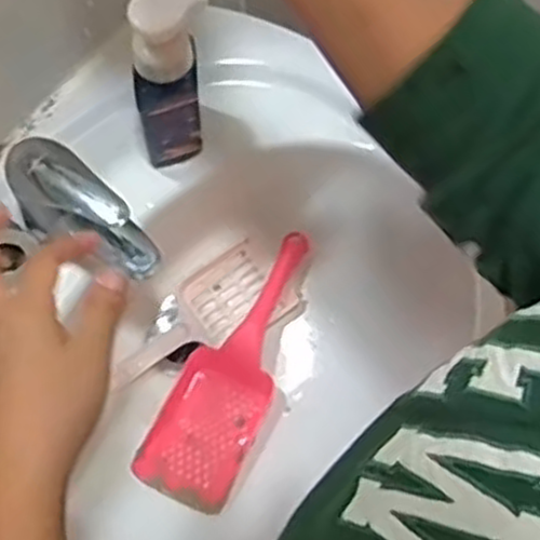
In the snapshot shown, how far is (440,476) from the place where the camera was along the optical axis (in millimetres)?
268

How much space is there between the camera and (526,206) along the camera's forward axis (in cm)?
34.4

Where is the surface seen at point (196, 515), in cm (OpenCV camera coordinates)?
(-6.5, 21.5, 72.8)

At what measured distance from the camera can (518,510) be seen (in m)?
0.24

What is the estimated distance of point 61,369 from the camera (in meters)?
0.40

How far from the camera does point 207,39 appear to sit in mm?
694

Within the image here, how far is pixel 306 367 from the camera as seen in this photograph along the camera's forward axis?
767 millimetres

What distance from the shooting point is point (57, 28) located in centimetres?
65.0

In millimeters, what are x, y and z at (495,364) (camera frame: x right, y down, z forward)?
(76, 32, 275)

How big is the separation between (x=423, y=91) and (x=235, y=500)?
47.9cm

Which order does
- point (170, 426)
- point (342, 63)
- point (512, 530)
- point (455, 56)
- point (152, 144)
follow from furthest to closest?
point (170, 426)
point (152, 144)
point (342, 63)
point (455, 56)
point (512, 530)

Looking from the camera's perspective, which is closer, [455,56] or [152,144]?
[455,56]

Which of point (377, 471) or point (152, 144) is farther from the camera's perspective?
point (152, 144)

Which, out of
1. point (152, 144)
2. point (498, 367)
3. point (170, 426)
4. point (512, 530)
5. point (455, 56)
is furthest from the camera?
point (170, 426)

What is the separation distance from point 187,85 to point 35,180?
0.13 metres

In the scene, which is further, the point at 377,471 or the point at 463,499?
the point at 377,471

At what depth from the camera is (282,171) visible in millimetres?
780

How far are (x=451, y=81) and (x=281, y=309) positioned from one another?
475mm

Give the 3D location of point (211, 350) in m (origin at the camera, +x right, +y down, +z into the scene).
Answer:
(-0.055, 0.075, 0.769)

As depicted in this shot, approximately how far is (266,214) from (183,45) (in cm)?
24.5

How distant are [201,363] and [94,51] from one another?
300 millimetres

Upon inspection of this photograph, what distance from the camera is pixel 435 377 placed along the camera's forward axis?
304 millimetres

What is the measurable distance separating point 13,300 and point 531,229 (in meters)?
0.25
